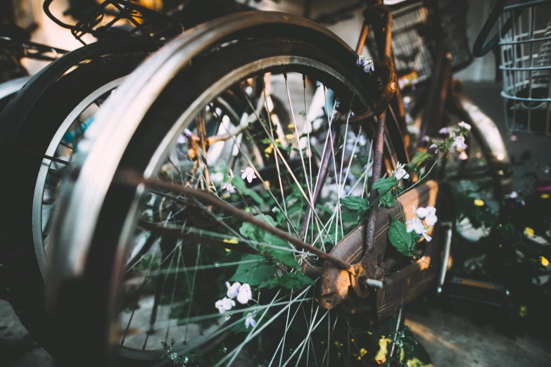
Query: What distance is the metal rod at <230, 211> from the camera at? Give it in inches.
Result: 16.9 in
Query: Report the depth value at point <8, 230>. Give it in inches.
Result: 22.9 in
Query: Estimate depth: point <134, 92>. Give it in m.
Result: 0.360 m
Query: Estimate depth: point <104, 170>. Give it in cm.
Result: 34.2 cm
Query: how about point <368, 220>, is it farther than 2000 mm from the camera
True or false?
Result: False
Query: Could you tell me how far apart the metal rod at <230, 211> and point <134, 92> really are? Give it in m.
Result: 0.177 m
